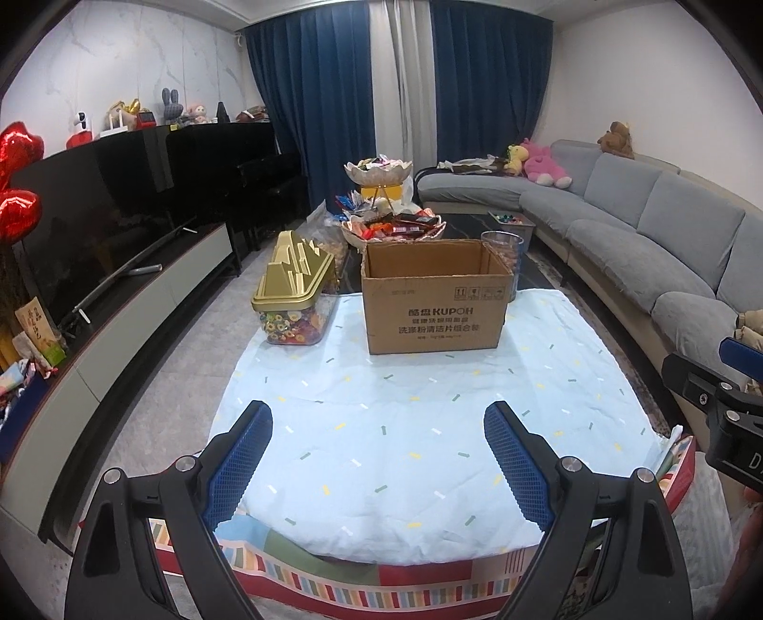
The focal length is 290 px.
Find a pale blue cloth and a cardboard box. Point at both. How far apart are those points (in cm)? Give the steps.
Pale blue cloth: at (380, 468), depth ≈ 33.8 cm
Cardboard box: at (433, 295), depth ≈ 43.5 cm
Gap across the image ≈ 23.7 cm
Depth gap = 43.5 − 33.8 = 9.7 cm
Total distance = √(gap across the image² + depth gap²) = √(23.7² + 9.7²) = 25.6 cm
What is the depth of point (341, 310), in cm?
63.1
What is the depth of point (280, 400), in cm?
43.6
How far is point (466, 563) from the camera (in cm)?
23.2
